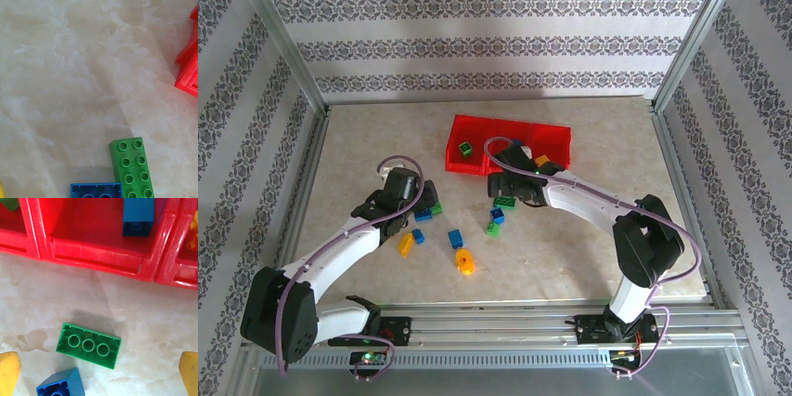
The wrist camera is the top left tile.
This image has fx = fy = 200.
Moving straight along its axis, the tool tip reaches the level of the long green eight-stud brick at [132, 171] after 83 mm.
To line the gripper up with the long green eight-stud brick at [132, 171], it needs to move 30 mm to the right.
